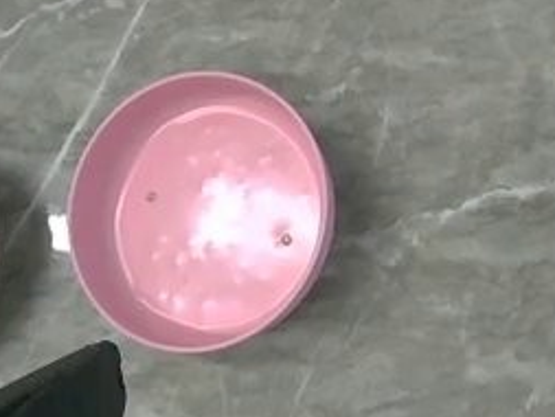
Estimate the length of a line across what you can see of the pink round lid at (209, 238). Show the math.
Real size ≈ 11.1 cm
Opposite edges: (151, 83), (247, 338)
Size in the image = √((247 - 151)² + (338 - 83)²) = 272 px
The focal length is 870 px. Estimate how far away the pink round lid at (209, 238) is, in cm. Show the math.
Distance = focal length · real size / size in the image = 870 · 11.1 / 272 = 35.5 cm
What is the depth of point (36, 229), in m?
0.373
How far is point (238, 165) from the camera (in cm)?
36.2
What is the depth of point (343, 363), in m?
0.363
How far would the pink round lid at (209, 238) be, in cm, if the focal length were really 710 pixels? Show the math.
Distance = focal length · real size / size in the image = 710 · 11.1 / 272 = 29.0 cm
